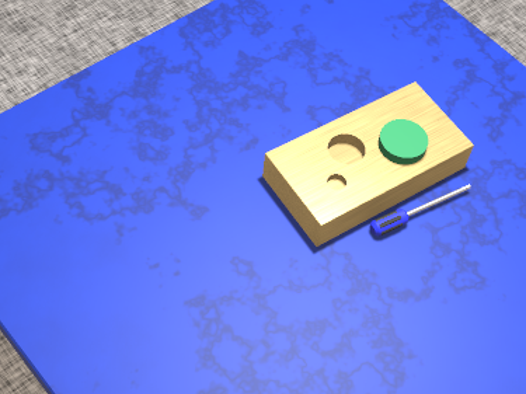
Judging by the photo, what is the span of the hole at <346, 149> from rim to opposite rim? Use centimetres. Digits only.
3.9

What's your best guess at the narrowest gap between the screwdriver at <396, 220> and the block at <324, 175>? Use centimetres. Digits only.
0.8

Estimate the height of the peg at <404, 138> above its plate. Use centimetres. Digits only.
1.2

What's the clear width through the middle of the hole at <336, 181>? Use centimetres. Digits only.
2.0

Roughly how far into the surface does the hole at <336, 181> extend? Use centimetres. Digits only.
0.9

